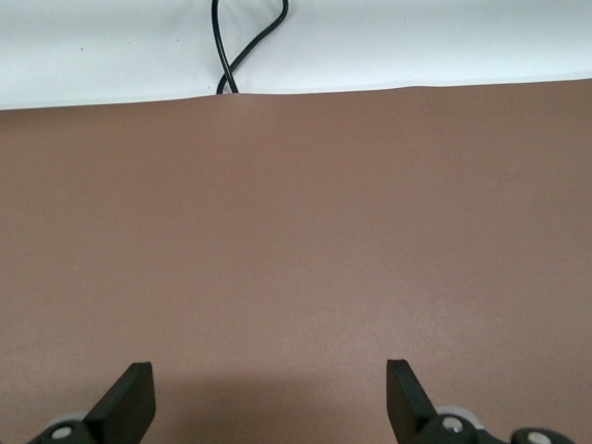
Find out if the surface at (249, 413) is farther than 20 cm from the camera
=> Yes
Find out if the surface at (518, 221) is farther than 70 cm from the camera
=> No
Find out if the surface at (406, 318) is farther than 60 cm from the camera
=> No
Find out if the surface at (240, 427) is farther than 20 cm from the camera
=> Yes
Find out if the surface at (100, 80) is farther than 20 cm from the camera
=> Yes
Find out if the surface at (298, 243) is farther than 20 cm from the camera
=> Yes
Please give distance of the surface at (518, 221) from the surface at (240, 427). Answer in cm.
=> 28.9 cm
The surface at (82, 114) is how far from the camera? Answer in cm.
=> 39.8 cm
